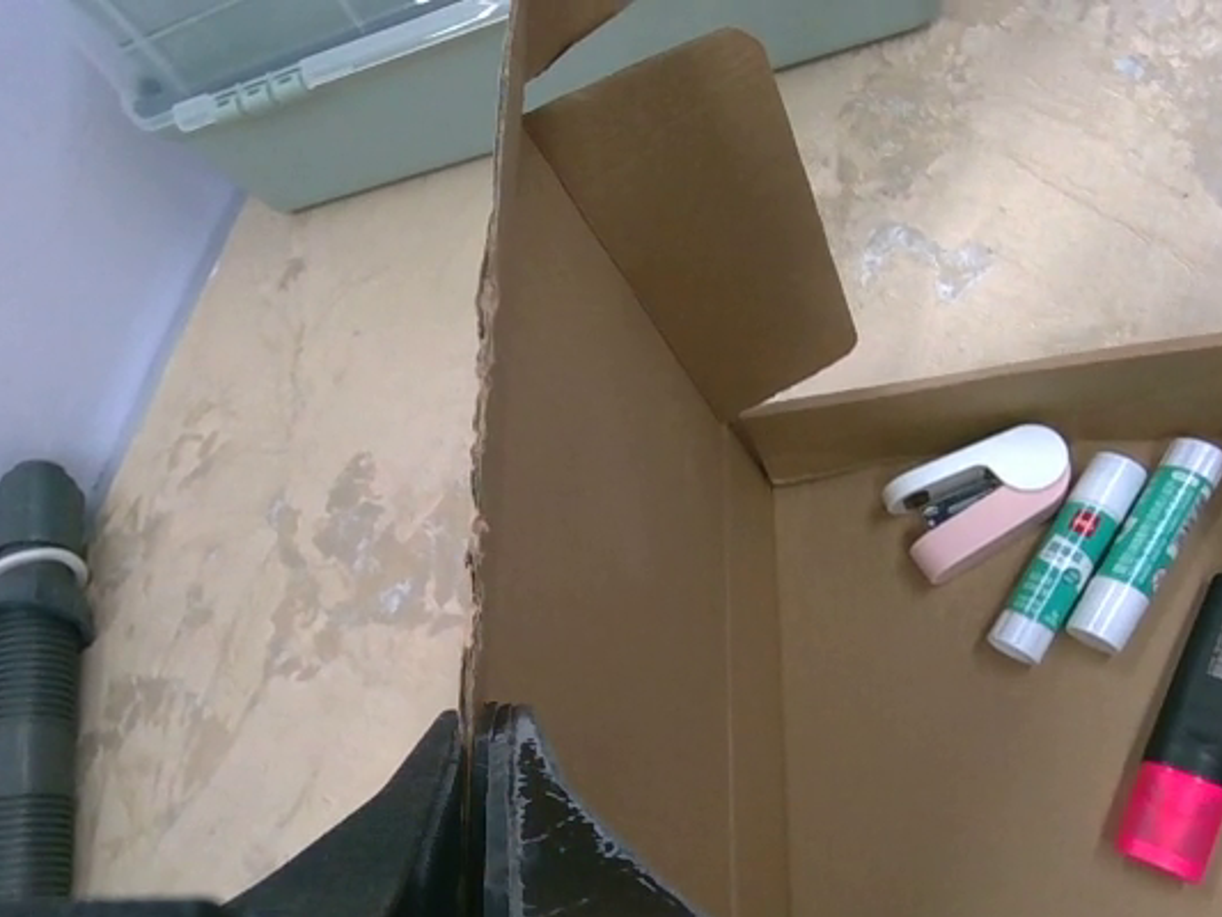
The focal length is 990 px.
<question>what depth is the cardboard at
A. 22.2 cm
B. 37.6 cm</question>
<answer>B</answer>
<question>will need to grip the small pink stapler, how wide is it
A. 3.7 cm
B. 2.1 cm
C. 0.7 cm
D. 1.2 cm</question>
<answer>A</answer>
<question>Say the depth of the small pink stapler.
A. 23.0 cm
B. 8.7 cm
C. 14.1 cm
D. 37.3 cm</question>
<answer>D</answer>
